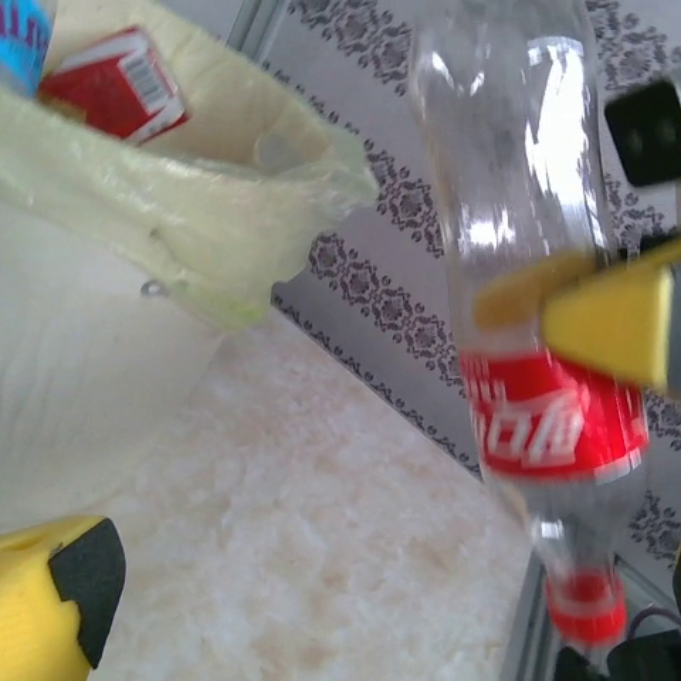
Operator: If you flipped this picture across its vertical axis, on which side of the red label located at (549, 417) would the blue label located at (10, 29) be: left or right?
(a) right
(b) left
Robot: a
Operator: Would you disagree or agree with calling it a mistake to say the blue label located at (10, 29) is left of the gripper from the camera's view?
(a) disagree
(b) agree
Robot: a
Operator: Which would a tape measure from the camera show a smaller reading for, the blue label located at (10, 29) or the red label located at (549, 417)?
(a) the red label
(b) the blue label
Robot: a
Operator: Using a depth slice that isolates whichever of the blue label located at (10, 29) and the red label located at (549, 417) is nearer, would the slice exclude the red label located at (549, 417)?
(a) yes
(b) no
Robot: b
